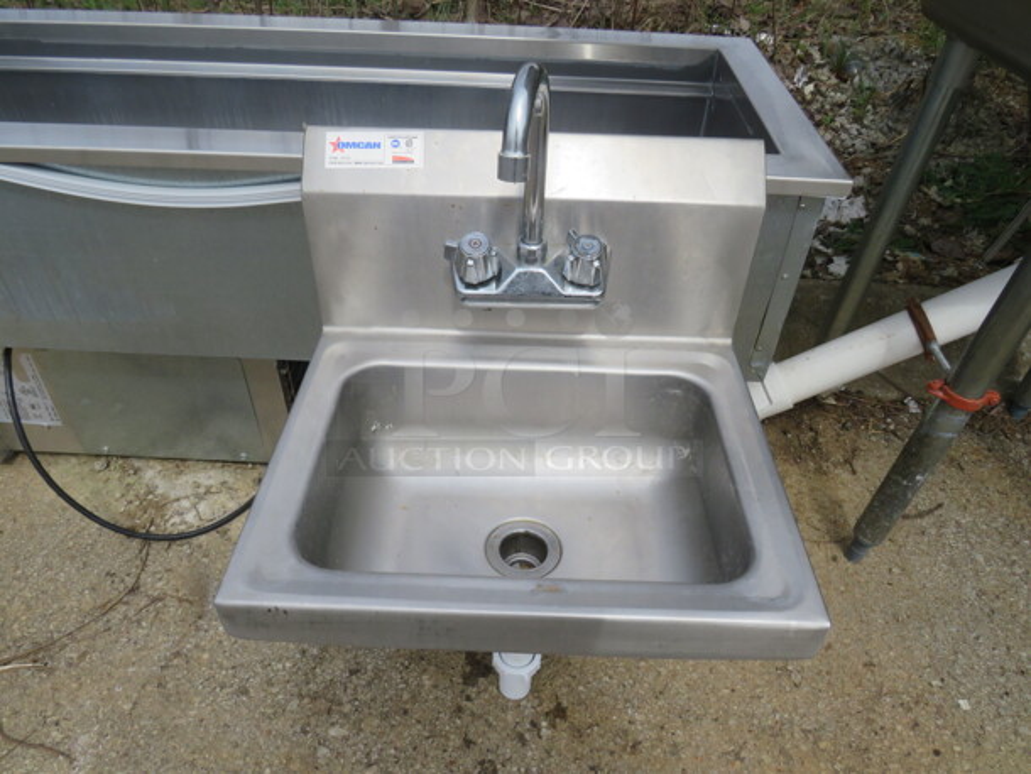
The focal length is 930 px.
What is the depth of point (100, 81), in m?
0.99
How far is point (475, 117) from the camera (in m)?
1.00
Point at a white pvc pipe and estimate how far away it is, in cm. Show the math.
Location: (874, 345)
Endpoints: (752, 399), (1013, 271)
Size in the image = sqrt((1013 - 752)^2 + (399 - 271)^2) = 291 px
Real size ≈ 32.6 cm
Depth = focal length * real size / size in the image = 930 * 32.6 / 291 = 104.2 cm
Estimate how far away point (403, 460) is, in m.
0.78
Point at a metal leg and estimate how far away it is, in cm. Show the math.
Location: (903, 179)
Endpoints: (829, 338), (964, 44)
Size in the image = sqrt((964 - 829)^2 + (338 - 44)^2) = 324 px
Real size ≈ 36.2 cm
Depth = focal length * real size / size in the image = 930 * 36.2 / 324 = 103.9 cm
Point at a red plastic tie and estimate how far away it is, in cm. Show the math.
Location: (960, 399)
Endpoints: (928, 389), (998, 404)
Size in the image = sqrt((998 - 928)^2 + (404 - 389)^2) = 72 px
Real size ≈ 7.0 cm
Depth = focal length * real size / size in the image = 930 * 7.0 / 72 = 90.4 cm
